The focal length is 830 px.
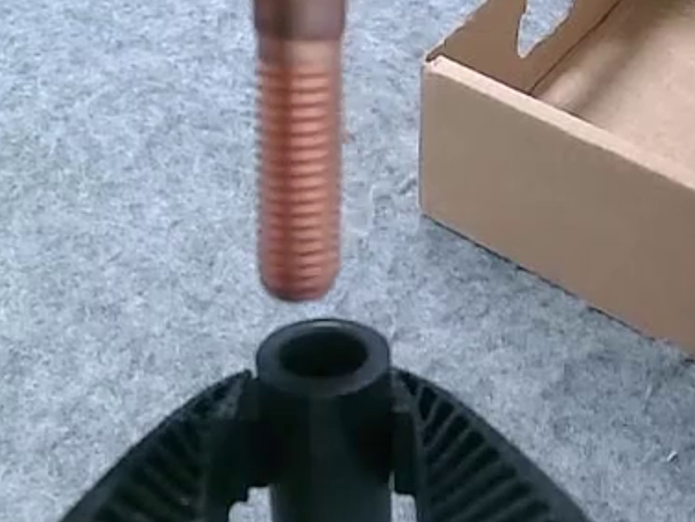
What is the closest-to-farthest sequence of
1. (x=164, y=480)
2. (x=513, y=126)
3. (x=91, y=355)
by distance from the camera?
(x=164, y=480)
(x=513, y=126)
(x=91, y=355)

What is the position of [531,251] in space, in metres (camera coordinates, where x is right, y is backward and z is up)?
(0.059, -0.264, 0.003)

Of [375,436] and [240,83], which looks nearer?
[375,436]

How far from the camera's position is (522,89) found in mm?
317

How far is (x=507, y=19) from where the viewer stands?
0.28m

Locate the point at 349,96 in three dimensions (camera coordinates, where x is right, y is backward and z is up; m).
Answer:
(0.001, -0.333, 0.065)

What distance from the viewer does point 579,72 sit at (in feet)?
1.09

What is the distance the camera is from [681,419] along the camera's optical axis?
236mm

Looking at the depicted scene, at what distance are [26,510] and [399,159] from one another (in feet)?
0.55

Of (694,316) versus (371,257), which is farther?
(371,257)

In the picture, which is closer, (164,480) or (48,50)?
(164,480)

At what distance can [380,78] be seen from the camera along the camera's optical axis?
0.34 metres

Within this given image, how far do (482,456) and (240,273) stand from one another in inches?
7.05

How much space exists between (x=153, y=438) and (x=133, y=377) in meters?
0.15

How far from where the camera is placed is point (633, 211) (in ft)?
0.73

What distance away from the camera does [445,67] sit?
240mm

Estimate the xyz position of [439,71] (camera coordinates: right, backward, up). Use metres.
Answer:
(0.027, -0.240, 0.055)

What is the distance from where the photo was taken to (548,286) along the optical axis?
26.8 centimetres

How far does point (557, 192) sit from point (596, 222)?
0.045 ft

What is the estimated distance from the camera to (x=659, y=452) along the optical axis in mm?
231

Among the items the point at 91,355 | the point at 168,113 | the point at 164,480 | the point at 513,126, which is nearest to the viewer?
the point at 164,480

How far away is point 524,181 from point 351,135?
0.304ft

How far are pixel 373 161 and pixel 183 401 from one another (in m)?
0.11
